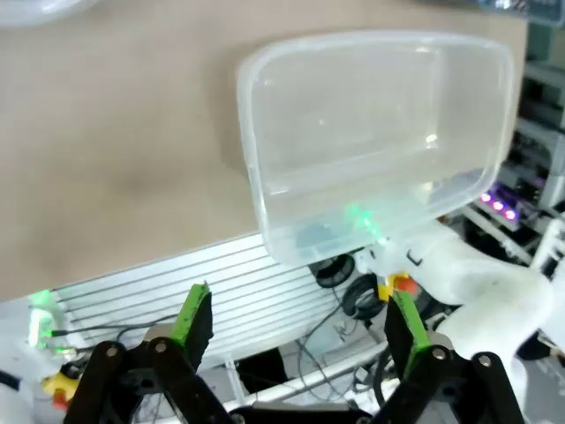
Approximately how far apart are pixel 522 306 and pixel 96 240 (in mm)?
592

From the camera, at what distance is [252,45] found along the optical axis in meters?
0.289

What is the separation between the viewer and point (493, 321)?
1.245 feet

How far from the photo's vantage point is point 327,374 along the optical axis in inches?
30.62

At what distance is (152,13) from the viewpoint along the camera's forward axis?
0.780ft

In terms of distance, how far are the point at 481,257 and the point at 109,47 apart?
596 mm

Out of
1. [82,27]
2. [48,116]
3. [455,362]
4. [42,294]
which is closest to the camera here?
[455,362]

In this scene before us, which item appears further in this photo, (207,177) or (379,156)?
(379,156)

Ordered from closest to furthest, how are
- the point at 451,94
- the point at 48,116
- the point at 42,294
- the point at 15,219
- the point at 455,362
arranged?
the point at 455,362 → the point at 48,116 → the point at 15,219 → the point at 451,94 → the point at 42,294

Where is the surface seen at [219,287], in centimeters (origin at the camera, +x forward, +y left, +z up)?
(63.2, 12.8, -14.4)

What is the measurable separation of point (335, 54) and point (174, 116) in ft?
0.617

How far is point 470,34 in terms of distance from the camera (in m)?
0.367

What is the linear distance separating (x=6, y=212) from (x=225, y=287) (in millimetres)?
447

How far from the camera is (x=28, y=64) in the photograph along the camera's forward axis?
0.210m

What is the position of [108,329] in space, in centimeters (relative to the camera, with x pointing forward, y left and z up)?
(57.2, 36.4, -23.6)

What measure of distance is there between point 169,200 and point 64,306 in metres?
0.393

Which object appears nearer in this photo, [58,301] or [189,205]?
[189,205]

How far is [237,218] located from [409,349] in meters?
0.302

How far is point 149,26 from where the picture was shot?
0.799 feet

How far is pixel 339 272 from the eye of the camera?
623mm

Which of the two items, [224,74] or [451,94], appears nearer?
[224,74]

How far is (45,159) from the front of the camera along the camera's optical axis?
263mm

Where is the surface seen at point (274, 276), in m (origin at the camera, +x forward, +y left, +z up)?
(0.674, 0.018, -0.128)
